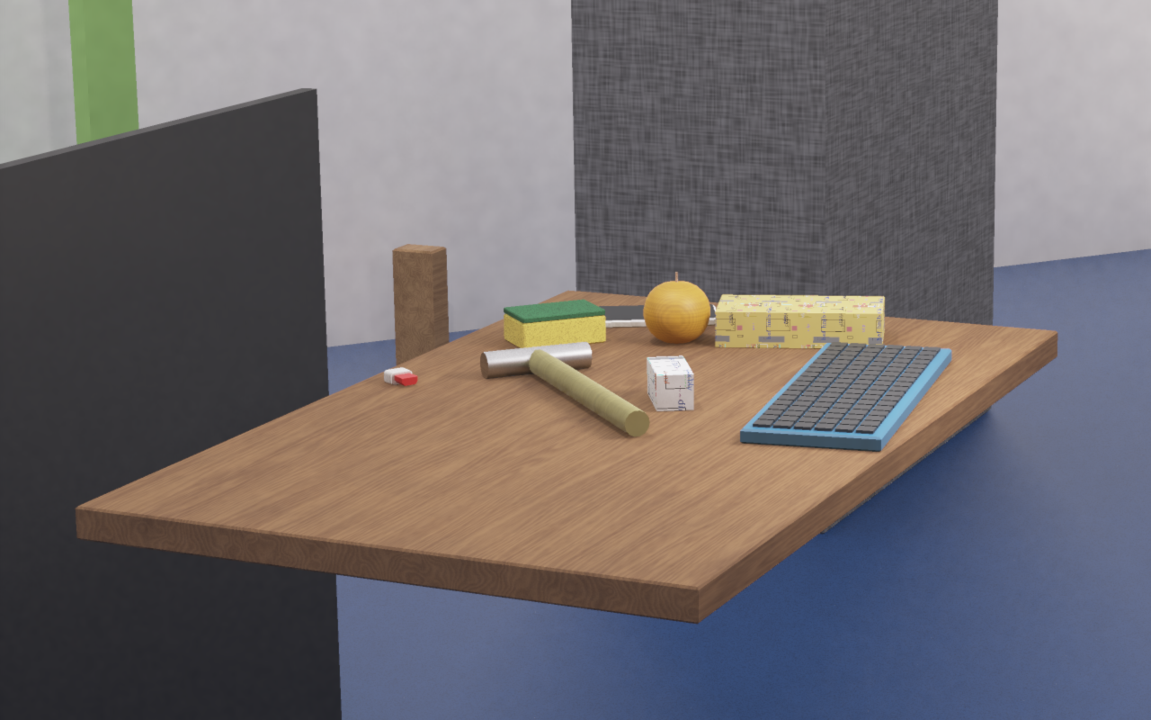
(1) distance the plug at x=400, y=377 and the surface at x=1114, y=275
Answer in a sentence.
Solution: The actual distance between the plug at x=400, y=377 and the surface at x=1114, y=275 is close to 12.7 feet.
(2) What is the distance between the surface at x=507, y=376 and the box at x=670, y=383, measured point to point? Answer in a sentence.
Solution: distance from the surface at x=507, y=376 to the box at x=670, y=383 is roughly 0.7 feet
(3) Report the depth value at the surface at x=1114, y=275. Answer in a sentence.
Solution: From the lens, the surface at x=1114, y=275 is about 20.9 feet away.
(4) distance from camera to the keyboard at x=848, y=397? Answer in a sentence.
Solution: From the lens, the keyboard at x=848, y=397 is about 8.7 feet away.
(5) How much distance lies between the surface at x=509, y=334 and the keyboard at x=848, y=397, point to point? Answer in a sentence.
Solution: The actual distance between the surface at x=509, y=334 and the keyboard at x=848, y=397 is close to 1.5 feet.
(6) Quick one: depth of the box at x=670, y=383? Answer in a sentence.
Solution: The range from the camera to the box at x=670, y=383 is 8.8 feet.
